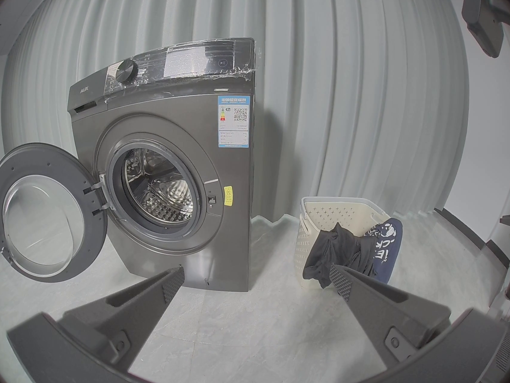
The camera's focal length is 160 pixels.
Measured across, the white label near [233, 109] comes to 6.6 cm.
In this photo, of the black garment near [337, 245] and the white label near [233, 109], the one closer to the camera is the white label.
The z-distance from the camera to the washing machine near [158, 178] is 70.1 cm.
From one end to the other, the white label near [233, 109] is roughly 10.9 cm.
